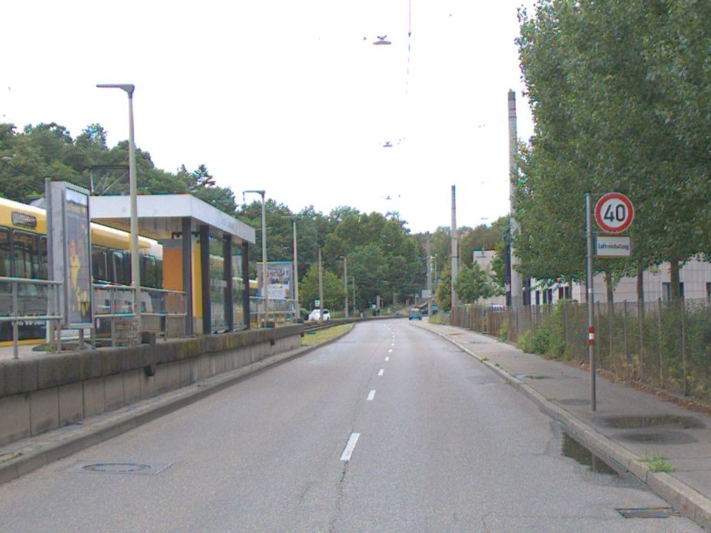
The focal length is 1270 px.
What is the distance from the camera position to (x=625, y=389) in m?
23.7

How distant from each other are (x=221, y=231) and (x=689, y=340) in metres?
12.9

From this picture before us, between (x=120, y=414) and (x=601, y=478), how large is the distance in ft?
27.2

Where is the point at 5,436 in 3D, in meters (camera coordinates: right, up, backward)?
(-3.73, -1.74, -13.86)

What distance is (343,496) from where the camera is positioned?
1145 cm

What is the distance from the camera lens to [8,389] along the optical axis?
13.7m

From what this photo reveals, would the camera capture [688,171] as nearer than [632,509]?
No

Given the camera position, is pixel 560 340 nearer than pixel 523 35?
No

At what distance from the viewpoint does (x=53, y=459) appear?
13586 mm

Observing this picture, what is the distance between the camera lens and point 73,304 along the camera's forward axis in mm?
17083

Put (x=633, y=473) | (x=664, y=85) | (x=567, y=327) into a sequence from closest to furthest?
(x=633, y=473) < (x=664, y=85) < (x=567, y=327)

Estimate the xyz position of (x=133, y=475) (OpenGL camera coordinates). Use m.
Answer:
(-2.19, -1.97, -12.66)

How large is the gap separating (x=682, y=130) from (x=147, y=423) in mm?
8443

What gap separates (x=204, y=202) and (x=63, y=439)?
1285cm

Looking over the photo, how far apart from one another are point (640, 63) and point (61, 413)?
352 inches

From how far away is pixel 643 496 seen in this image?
37.0ft

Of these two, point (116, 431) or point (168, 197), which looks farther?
point (168, 197)

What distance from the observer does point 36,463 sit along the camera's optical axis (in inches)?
509

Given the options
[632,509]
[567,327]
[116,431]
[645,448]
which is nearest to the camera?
[632,509]

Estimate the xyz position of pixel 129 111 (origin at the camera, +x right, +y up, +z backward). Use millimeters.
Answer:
(-3759, 2454, -21621)

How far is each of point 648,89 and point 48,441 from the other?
901cm

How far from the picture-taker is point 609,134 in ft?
57.5

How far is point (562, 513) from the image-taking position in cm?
1039
